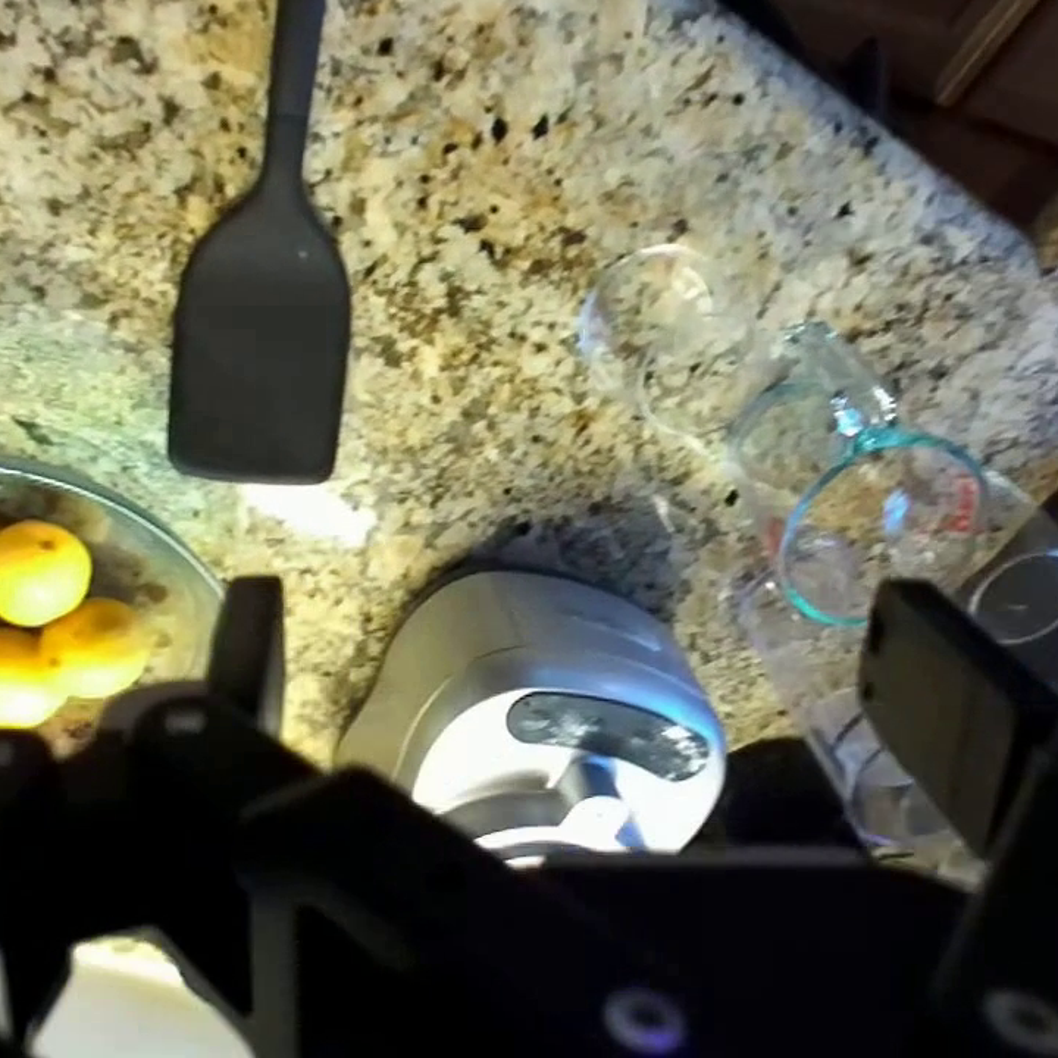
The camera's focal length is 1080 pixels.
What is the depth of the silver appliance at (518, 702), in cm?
64.4
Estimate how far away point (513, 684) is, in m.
0.588
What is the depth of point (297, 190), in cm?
54.2
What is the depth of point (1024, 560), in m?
0.655
